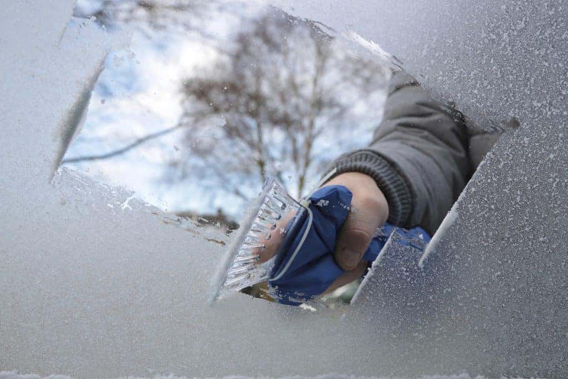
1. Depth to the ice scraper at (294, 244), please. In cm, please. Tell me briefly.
Estimated at 49.0 cm.
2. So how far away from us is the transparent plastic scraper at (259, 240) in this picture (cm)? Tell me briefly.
That's 48.1 cm.
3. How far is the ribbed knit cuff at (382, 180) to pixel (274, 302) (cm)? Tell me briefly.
16.2 cm or so.
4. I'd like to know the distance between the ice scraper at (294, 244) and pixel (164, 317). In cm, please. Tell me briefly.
~13.7 cm
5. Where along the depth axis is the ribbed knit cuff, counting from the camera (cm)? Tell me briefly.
Roughly 53.5 cm.
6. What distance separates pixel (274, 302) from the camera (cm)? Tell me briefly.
Pixel (274, 302) sits about 50.6 cm away.
